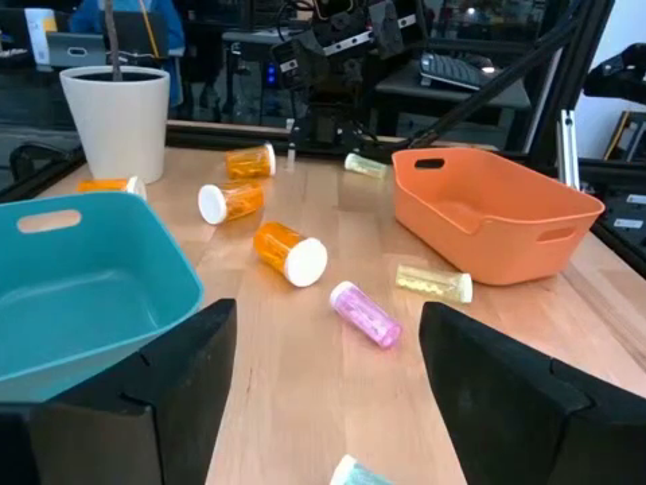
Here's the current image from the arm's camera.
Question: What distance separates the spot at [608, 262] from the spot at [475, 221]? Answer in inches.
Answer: around 6.1 in

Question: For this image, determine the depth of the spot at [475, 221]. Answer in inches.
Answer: around 23.2 in

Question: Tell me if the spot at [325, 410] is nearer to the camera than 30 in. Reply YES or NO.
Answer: YES

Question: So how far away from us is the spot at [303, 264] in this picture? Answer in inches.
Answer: around 16.3 in

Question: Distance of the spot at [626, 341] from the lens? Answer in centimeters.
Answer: around 40.4 cm

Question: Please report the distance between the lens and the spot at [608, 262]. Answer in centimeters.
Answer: around 53.6 cm

